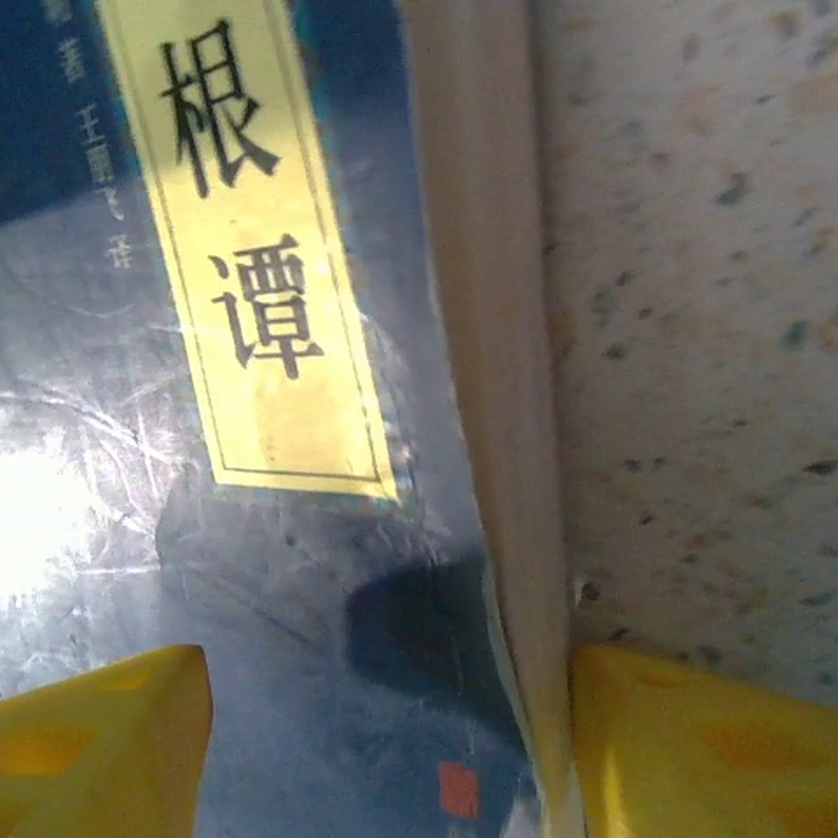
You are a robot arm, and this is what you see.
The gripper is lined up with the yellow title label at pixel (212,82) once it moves 2.2 centimetres left and 7.3 centimetres up.
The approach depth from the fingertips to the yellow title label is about 2.6 centimetres.
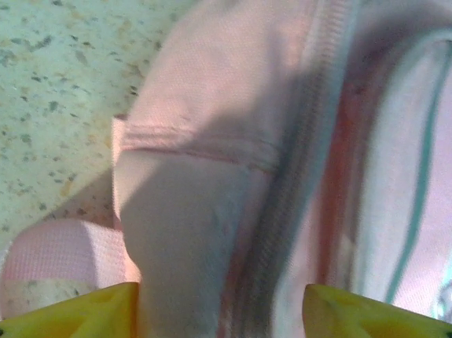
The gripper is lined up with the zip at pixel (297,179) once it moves 2.3 centimetres right and 3.2 centimetres up.
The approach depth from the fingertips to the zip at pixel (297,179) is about 1.9 centimetres.
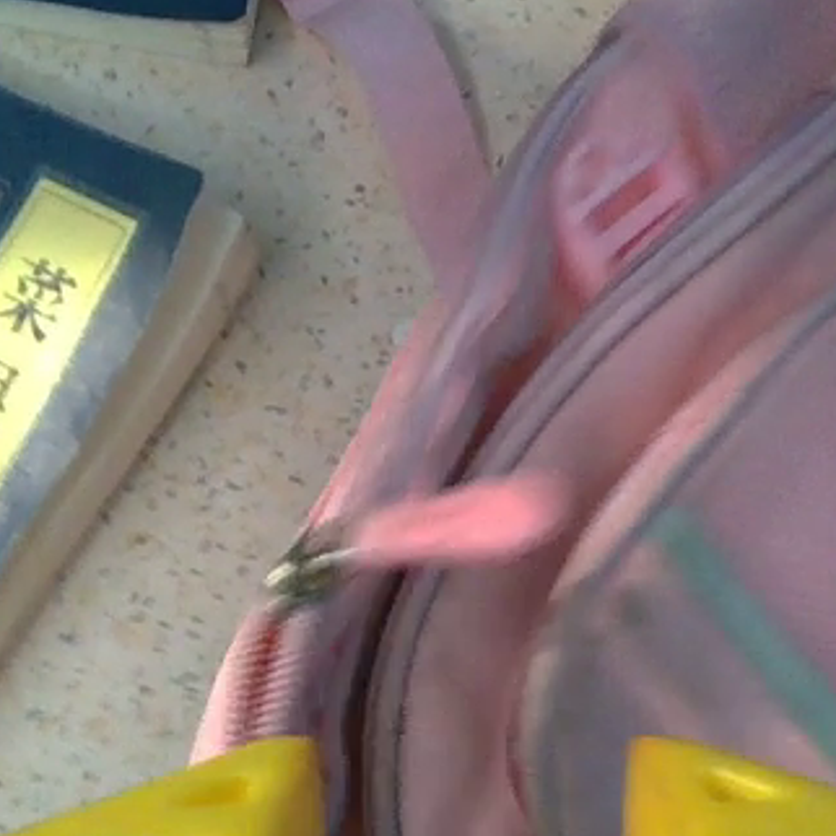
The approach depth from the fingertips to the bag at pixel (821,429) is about 10.5 centimetres.
